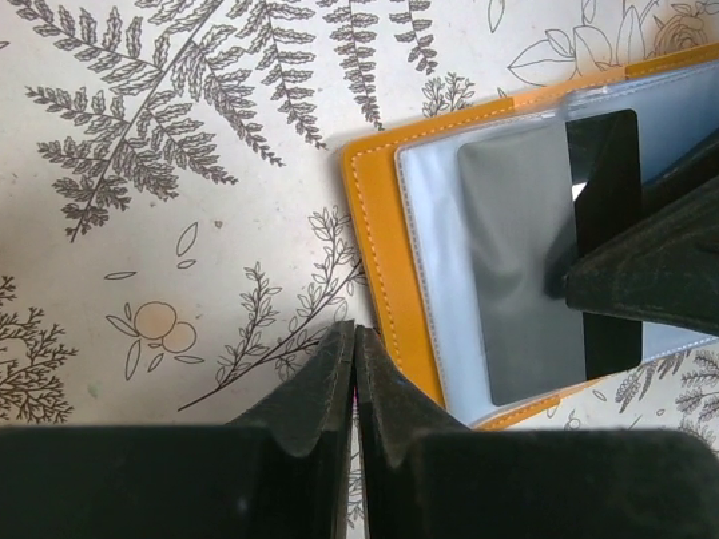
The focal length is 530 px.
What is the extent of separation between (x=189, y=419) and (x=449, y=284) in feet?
0.267

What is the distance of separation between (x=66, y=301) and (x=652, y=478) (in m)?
0.127

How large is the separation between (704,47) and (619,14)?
0.039 m

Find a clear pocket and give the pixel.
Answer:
(426, 244)

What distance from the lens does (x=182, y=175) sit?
5.06 inches

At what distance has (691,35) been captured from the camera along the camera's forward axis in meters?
0.181

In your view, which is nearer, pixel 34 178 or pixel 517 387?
pixel 34 178

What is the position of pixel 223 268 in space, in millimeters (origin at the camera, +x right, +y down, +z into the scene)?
(-35, 0, 136)

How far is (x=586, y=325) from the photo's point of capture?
167 mm

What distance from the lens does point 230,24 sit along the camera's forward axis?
0.416 feet

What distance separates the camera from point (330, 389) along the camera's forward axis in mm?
95

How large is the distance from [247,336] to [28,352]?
0.170ft

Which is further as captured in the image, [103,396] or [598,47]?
[598,47]

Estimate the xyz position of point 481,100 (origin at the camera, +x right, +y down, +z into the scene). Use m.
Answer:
(0.036, -0.050, 0.156)

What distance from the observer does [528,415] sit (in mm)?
181

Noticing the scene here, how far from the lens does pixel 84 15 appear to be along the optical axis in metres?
0.116

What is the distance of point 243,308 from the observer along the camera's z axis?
14.0 centimetres

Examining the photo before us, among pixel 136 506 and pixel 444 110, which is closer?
pixel 136 506
